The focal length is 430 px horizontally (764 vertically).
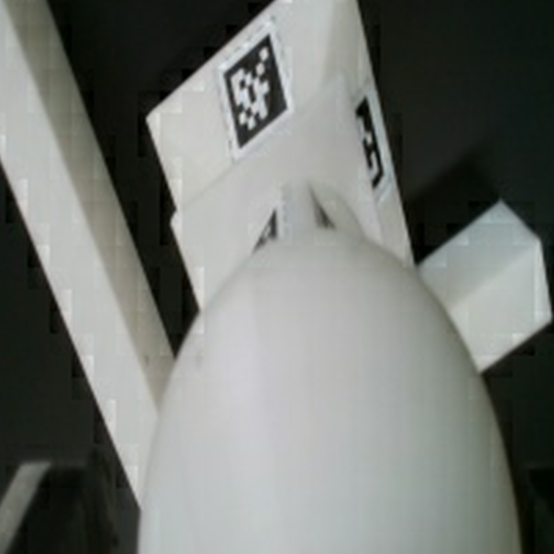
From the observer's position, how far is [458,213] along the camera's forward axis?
0.638 feet

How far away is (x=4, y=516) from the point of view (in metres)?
0.071

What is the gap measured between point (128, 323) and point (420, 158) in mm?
128

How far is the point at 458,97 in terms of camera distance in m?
0.184

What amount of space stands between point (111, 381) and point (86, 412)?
4.7cm

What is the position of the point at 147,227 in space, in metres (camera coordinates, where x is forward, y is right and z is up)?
(0.191, -0.057, 0.012)

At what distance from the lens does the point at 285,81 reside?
0.162 m

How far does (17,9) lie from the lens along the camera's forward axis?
0.151 metres

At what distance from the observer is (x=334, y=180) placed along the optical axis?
0.414 ft

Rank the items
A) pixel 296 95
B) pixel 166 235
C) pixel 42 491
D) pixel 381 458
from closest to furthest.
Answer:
pixel 381 458, pixel 42 491, pixel 296 95, pixel 166 235

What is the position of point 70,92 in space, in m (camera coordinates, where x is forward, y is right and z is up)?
(0.171, -0.082, 0.041)

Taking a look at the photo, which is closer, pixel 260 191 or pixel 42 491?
pixel 42 491

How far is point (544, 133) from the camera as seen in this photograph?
0.189 m

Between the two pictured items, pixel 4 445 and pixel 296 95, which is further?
pixel 4 445

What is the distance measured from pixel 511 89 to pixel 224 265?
13.4cm

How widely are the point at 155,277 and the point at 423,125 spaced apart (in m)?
0.123

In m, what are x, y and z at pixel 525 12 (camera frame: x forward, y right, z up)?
(0.178, 0.101, 0.061)

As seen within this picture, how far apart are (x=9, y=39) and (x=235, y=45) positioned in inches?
3.07

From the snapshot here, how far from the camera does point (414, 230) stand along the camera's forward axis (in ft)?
0.641

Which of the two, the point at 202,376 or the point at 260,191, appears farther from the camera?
the point at 260,191

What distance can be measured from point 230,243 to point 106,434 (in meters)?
0.118

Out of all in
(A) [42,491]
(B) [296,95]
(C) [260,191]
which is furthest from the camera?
(B) [296,95]

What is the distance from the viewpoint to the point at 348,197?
127 millimetres
